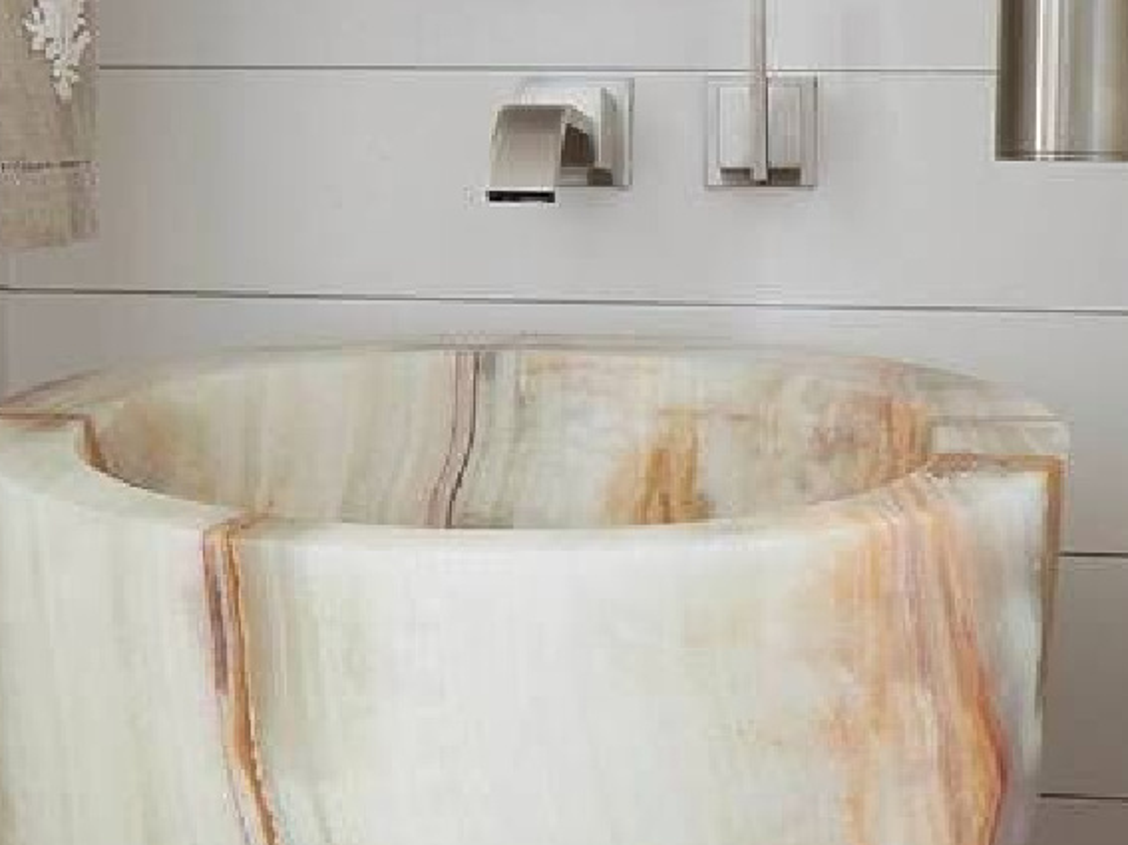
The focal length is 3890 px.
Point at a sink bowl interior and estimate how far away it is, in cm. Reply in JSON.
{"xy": [526, 438], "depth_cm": 185.3}
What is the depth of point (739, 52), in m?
2.02
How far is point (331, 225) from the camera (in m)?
2.06
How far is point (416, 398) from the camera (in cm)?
184.3
